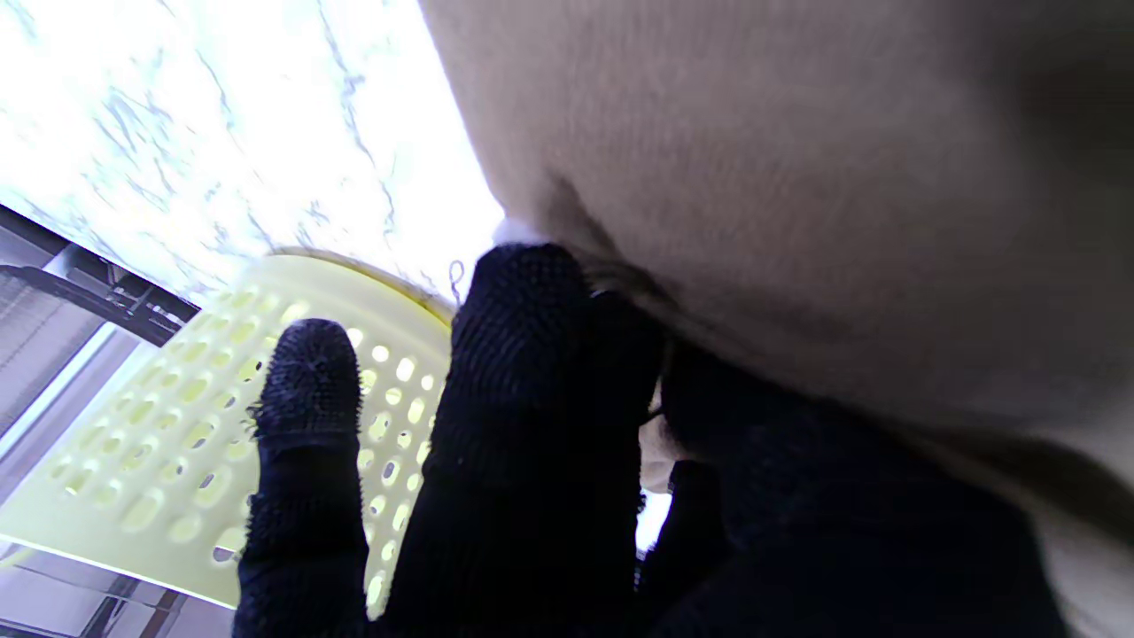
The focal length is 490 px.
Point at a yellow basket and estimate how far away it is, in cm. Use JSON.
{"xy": [128, 503], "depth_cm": 18.8}
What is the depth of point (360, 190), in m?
0.218
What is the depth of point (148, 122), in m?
0.226
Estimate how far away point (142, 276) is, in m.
0.428
